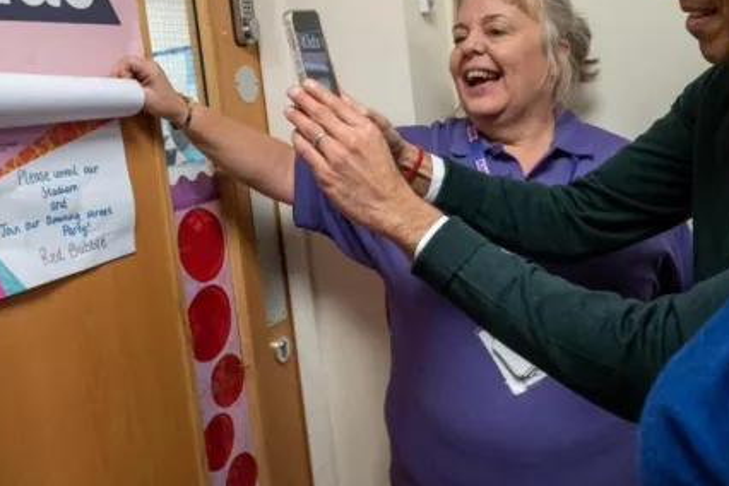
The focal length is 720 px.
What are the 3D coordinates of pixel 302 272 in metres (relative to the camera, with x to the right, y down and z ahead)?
(-0.13, 0.06, 1.46)

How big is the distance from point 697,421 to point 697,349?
4cm

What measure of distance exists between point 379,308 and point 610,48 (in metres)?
0.70

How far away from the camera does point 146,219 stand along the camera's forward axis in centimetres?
107

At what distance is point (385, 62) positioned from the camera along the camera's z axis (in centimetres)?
136

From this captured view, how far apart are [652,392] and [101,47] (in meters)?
0.86

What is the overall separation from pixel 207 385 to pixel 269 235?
0.32 m

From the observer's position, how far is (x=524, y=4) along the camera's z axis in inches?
50.4

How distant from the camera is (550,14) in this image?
1295mm

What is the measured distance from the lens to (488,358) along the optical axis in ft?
3.81

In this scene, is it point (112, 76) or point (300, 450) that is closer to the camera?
point (112, 76)

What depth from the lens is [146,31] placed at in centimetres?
106

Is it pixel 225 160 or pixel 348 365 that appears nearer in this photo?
pixel 225 160

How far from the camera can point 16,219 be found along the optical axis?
2.78 feet

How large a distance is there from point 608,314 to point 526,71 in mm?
627

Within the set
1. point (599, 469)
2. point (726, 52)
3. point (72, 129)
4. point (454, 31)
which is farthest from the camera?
point (454, 31)

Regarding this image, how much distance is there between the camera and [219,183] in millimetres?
1254

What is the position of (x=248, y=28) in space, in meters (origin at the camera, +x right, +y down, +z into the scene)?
(-0.22, -0.41, 1.31)

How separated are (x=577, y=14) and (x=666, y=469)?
3.97 ft

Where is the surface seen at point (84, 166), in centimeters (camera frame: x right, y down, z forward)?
(-38, -10, 94)

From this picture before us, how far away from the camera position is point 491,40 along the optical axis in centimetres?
126

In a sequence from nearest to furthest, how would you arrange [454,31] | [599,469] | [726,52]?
[726,52], [599,469], [454,31]

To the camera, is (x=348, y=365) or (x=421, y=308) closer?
(x=421, y=308)
